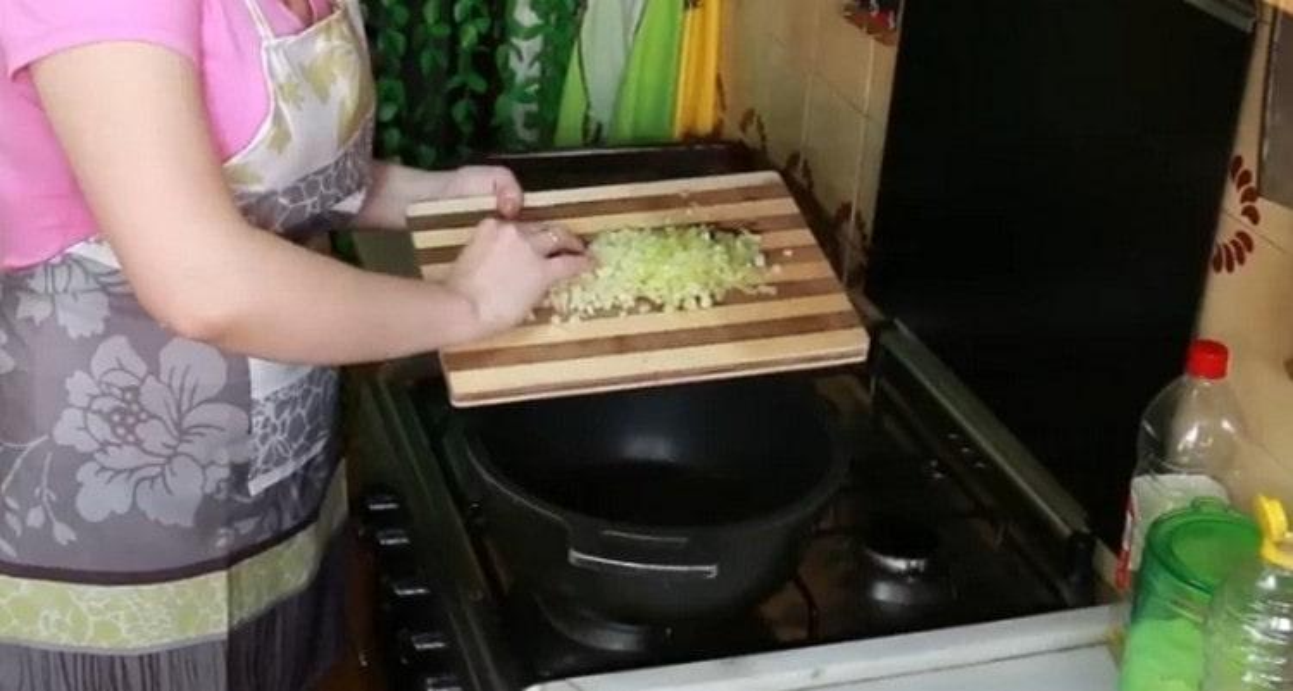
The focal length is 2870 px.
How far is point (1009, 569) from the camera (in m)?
2.247
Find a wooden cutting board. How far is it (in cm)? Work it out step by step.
Location: (654, 336)
Edge pixels: (423, 274), (840, 288)
Span in pixels = sqrt((840 - 423)**2 + (288 - 274)**2) = 417 px
True span ~ 32.1 cm
Distance = focal length * true span / span in pixels = 2870 * 32.1 / 417 = 220.9 cm
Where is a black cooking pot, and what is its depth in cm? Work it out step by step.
Location: (657, 493)
Edge pixels: (485, 504), (840, 483)
Span in pixels = sqrt((840 - 485)**2 + (504 - 483)**2) = 356 px
True span ~ 27.9 cm
Distance = focal length * true span / span in pixels = 2870 * 27.9 / 356 = 224.9 cm
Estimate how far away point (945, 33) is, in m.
2.411
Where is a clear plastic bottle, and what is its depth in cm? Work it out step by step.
Location: (1181, 448)
Edge pixels: (1121, 590), (1224, 347)
Span in pixels = sqrt((1224 - 1121)**2 + (590 - 347)**2) = 264 px
True span ~ 19.2 cm
Distance = focal length * true span / span in pixels = 2870 * 19.2 / 264 = 208.7 cm
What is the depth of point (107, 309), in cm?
208.9
